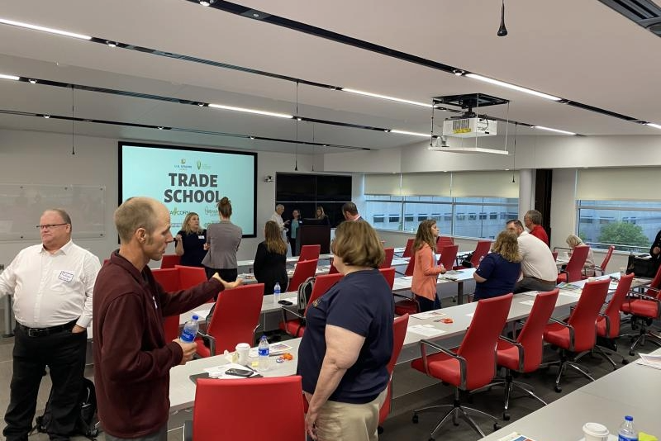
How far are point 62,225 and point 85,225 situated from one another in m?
7.53

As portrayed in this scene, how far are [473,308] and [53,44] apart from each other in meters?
4.53

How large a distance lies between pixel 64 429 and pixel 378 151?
37.7ft

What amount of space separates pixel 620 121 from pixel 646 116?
0.74 metres

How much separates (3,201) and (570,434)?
33.3ft

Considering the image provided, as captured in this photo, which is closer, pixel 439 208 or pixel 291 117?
pixel 291 117

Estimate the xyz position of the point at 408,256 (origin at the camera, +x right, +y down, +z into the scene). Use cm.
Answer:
(157, 72, 950)

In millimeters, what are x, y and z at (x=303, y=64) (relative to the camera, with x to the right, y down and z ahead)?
(-260, -1515, 4582)

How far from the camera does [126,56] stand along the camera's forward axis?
4398 mm

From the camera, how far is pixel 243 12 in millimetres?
3252

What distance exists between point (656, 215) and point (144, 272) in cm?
1036

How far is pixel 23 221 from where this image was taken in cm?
927

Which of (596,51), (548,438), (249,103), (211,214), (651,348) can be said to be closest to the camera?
(548,438)

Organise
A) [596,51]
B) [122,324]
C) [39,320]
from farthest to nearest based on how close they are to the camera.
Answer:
[596,51]
[39,320]
[122,324]

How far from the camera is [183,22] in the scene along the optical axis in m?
3.45

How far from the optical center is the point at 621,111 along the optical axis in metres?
6.61

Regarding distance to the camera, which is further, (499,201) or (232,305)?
(499,201)

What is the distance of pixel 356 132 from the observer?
10867 mm

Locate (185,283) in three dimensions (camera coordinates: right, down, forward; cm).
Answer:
(-151, 66, 495)

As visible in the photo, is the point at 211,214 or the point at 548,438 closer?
the point at 548,438

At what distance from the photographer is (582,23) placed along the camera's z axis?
3.24 meters

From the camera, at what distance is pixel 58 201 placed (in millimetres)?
9680

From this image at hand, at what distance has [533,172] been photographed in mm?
10805
